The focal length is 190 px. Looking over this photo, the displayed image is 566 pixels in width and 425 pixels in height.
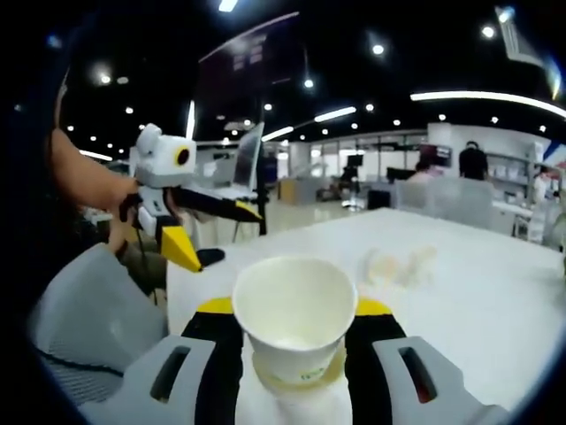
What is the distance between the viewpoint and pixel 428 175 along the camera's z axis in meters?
1.888

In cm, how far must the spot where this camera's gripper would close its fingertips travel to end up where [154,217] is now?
16.6

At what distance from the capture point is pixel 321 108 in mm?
4342

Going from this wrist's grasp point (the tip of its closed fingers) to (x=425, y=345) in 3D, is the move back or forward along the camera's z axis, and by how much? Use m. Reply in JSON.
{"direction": "back", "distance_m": 0.081}

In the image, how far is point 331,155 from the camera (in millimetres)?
5586

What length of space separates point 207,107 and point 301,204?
4.977 m

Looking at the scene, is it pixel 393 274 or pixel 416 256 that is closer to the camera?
pixel 416 256

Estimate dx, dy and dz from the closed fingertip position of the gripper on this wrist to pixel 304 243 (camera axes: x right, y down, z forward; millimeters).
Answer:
(28, 35, 467)

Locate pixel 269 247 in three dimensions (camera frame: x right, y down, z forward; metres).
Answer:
(-0.071, 0.098, 0.568)

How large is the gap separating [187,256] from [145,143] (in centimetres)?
15.7

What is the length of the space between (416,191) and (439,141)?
11.597 ft

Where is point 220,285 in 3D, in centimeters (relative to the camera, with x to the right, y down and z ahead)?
(-15.2, 14.8, 35.8)

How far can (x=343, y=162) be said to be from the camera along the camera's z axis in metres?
5.566

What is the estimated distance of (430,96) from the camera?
2.208 m

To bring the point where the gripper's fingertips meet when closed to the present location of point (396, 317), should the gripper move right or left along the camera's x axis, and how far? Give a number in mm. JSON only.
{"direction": "right", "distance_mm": 162}

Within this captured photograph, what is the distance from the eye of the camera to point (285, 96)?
366.5 centimetres

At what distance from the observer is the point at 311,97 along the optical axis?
3.764 m

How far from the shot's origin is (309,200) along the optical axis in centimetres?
565.0

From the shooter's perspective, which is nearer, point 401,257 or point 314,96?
point 401,257

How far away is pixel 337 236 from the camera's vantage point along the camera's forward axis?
646 millimetres

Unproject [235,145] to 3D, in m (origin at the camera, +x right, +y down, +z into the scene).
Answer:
(-1.865, -2.299, 5.694)

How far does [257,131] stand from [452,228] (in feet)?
3.120

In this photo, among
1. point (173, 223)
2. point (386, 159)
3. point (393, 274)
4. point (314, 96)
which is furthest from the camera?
point (386, 159)

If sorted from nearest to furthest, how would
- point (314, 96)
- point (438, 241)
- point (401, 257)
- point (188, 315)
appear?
point (188, 315), point (401, 257), point (438, 241), point (314, 96)

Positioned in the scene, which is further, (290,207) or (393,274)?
(290,207)

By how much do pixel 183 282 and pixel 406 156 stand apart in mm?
6073

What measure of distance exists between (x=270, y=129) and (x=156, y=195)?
19.891 feet
